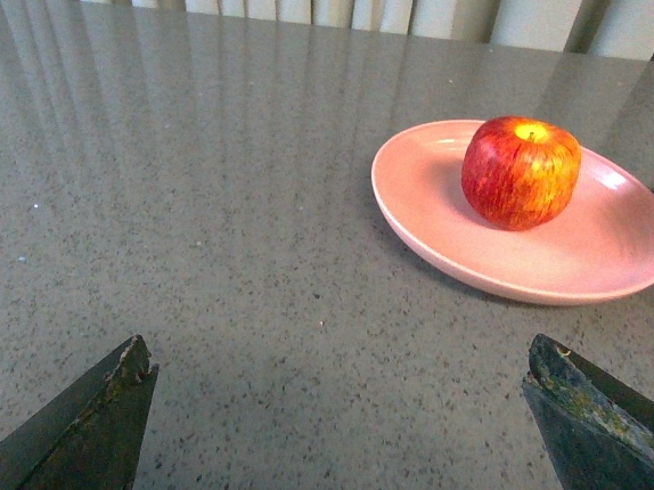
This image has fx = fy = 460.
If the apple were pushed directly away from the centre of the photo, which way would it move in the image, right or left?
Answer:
right
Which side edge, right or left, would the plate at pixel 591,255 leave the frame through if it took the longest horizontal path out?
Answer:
left
